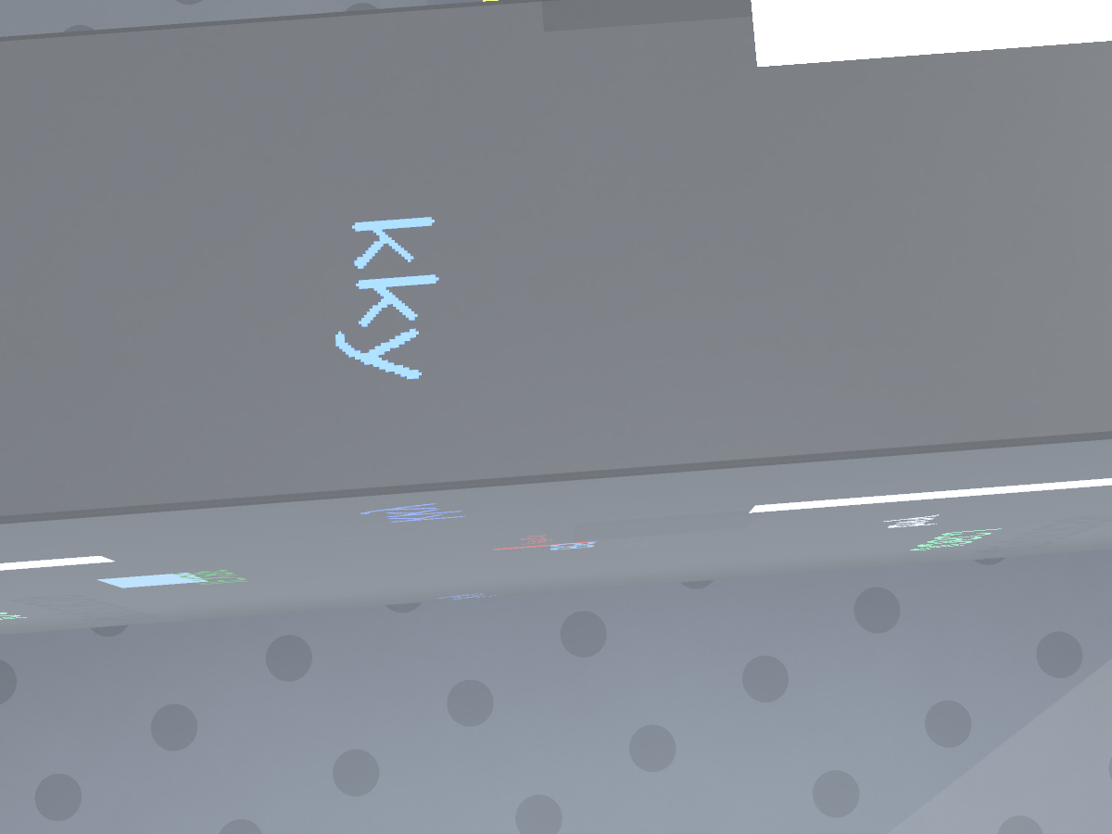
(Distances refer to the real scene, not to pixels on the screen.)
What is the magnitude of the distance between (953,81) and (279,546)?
106 mm

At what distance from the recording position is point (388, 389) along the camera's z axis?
233 mm

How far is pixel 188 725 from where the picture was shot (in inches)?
16.48

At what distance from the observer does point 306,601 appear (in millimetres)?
394

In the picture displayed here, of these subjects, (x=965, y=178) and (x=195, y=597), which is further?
(x=195, y=597)

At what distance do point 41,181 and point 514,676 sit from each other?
0.674 feet

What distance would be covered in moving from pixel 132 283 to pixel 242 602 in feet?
0.513

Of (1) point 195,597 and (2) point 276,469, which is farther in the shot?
(1) point 195,597

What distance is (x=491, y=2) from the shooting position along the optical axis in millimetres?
239

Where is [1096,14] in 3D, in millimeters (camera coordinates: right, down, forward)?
(60, -45, 239)

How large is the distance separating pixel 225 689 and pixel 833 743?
0.119 metres

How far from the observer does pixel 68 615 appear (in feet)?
1.251

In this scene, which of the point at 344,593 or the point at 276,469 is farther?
the point at 344,593

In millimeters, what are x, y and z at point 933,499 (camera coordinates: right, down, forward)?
(50, 11, 286)

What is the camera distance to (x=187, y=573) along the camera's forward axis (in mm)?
312

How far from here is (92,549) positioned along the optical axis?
26.7 cm

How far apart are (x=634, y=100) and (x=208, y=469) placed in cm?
6.2

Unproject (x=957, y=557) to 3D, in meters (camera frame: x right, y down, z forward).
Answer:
(0.077, 0.027, 0.411)

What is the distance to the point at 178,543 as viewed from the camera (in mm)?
267

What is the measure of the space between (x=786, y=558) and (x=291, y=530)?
0.449 feet

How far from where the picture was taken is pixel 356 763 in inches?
16.44
